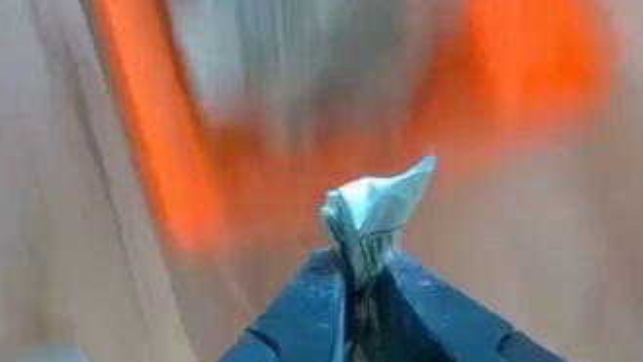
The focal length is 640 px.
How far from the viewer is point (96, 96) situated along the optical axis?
0.217 metres

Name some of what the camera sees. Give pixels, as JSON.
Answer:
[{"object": "bin", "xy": [317, 28]}]

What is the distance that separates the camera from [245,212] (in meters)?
0.208

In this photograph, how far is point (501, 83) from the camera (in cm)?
20.4

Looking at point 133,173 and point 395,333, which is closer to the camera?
point 395,333

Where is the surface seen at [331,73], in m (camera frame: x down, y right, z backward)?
(-0.035, 0.003, -0.204)

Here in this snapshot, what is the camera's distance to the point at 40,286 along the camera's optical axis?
0.212 m

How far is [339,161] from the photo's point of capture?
0.206 meters

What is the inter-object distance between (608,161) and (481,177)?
0.129 feet

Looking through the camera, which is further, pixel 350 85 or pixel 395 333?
pixel 350 85

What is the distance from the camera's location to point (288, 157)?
20.7 cm

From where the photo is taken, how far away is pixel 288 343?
0.239 feet

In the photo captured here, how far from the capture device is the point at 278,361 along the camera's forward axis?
0.068 meters

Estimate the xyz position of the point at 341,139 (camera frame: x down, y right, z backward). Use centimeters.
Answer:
(-1.3, 0.6, -20.5)

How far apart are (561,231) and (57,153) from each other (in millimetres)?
168

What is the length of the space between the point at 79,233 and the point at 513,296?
143mm

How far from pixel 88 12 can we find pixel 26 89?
35mm
